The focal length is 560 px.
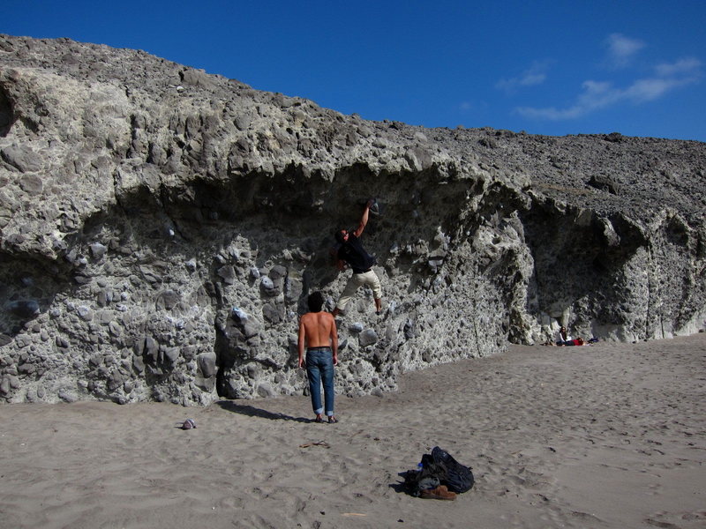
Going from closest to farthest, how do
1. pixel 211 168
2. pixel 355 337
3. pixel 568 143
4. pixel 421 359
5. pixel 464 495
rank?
pixel 464 495 → pixel 211 168 → pixel 355 337 → pixel 421 359 → pixel 568 143

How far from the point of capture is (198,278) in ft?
22.1

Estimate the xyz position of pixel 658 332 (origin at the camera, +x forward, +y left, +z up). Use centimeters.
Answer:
(1444, -792, -177)

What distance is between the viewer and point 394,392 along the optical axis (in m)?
7.87

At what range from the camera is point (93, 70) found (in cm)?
696

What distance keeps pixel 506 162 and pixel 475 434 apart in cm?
1135

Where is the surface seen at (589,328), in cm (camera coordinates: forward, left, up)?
(1366, -581, -157)

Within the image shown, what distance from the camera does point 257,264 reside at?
701 cm

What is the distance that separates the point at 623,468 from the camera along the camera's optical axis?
452cm

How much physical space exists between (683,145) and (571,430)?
820 inches

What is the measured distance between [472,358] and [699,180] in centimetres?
1288

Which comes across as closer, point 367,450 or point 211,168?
point 367,450

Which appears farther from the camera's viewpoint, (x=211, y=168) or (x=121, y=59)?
(x=121, y=59)

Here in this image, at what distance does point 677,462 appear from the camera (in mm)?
4652

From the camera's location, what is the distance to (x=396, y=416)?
6566 mm

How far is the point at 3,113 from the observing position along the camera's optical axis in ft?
20.4

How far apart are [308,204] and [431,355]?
4.04 metres

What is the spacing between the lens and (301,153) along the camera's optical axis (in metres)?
6.86

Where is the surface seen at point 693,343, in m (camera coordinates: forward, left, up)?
(13.20, -8.06, -1.87)

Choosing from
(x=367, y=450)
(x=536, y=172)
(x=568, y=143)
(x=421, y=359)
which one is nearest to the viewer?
(x=367, y=450)

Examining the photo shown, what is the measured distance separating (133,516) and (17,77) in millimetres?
5070

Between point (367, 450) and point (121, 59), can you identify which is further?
point (121, 59)

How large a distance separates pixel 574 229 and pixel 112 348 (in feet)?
35.0
